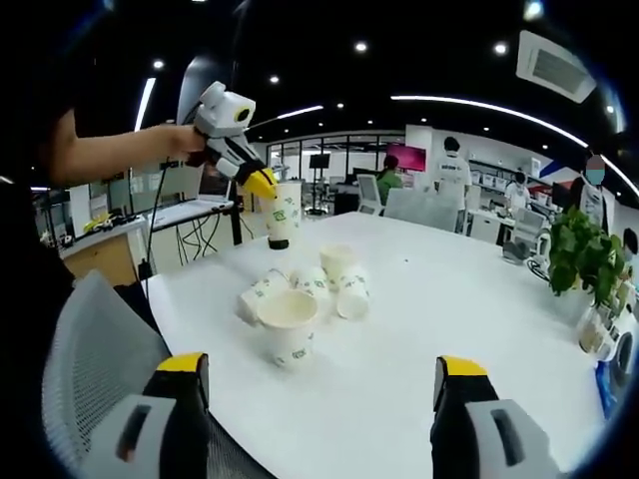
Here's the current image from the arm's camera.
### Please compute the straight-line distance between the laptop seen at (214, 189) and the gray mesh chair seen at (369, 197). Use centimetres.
Roughly 193.4 cm.

